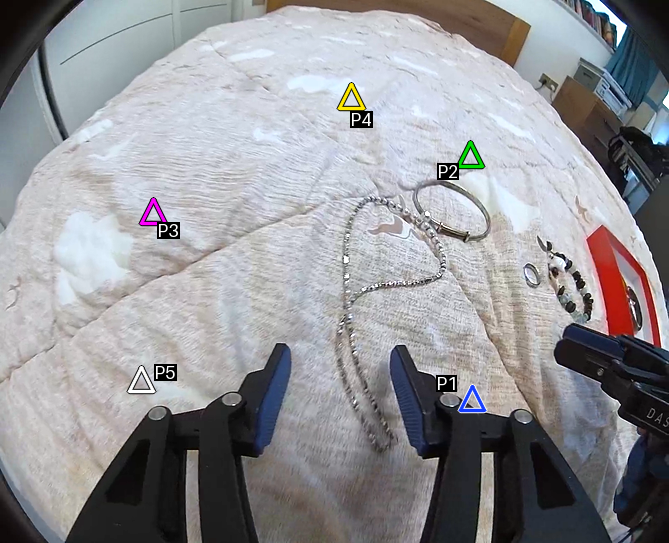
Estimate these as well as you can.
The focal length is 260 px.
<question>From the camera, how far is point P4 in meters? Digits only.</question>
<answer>0.251</answer>
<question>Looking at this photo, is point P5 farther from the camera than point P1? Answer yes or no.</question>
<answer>no</answer>
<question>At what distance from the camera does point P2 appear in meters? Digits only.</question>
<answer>0.229</answer>
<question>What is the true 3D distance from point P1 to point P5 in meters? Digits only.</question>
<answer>0.188</answer>
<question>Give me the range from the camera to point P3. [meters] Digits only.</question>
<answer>0.136</answer>
